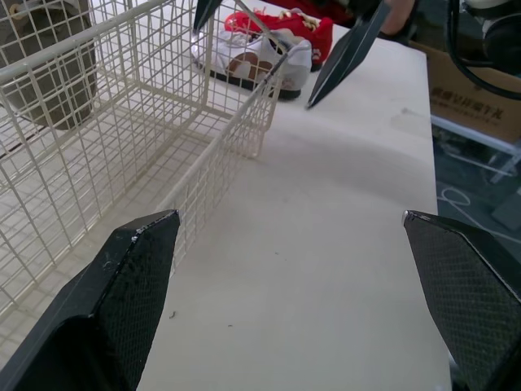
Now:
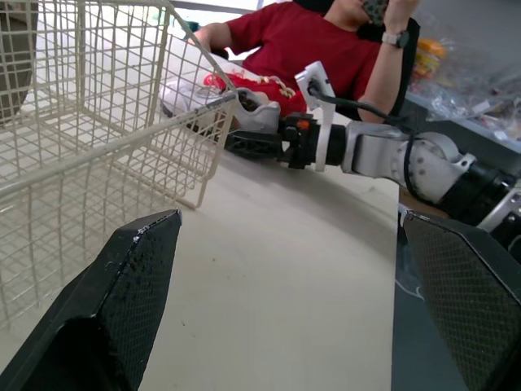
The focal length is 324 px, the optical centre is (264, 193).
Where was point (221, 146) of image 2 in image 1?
[275, 100]
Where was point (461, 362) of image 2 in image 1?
on the gripper
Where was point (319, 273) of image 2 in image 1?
[372, 197]
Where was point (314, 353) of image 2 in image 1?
[381, 261]
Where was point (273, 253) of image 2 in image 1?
[331, 186]
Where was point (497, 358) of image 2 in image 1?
on the gripper
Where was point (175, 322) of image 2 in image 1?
[271, 253]
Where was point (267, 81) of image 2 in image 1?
[289, 15]
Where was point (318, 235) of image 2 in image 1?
[364, 164]
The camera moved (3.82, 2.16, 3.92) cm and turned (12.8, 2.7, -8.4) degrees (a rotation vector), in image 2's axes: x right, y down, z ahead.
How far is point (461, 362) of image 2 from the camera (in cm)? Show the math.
Same point in image 1: it moves with the camera, so can't triangulate
Estimated depth: about 7.2 cm
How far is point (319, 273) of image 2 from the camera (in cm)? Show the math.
Same point in image 1: (372, 197)
Lens distortion: small
Corrected for the turn = (372, 197) rotated by (-12.8, -2.7, 8.4) degrees = (351, 285)
Shift in x = 351 - 319 = 32 px
Pixels from centre = 351 - 264 = 87 px
Depth = (focal length * move right - pixels from centre * move ahead) / shift = (324 * 3.82 - 87 * 3.92) / 32 = (1237.68 - 341.04) / 32 = 896.64 / 32 = 28.0 cm
